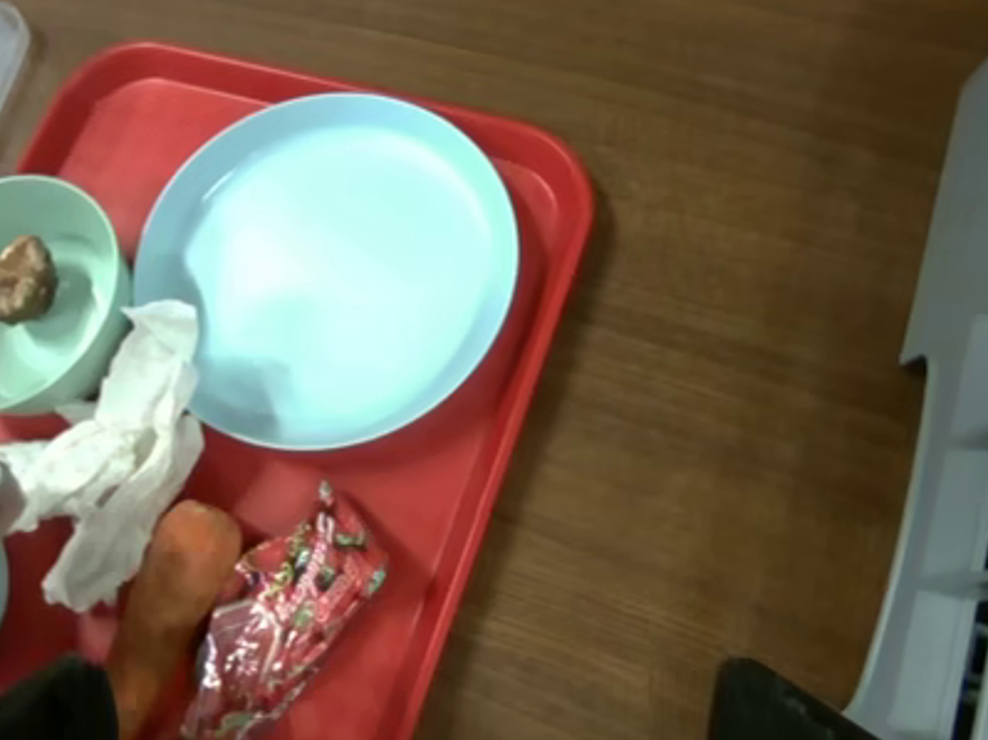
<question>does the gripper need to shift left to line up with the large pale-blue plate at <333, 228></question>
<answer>yes</answer>
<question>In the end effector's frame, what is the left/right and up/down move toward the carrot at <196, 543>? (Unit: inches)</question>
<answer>3.4 in to the left and 4.7 in down</answer>
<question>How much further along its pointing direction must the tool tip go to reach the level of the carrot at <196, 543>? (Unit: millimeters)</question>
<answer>around 204 mm</answer>
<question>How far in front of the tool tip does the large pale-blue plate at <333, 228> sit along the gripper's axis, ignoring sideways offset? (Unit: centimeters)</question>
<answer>around 33.0 cm</answer>
